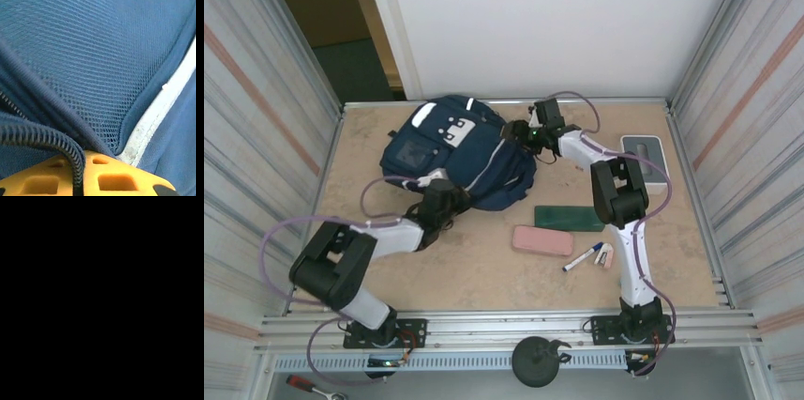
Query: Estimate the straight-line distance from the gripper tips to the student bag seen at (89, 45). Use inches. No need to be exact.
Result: 2 in, roughly.
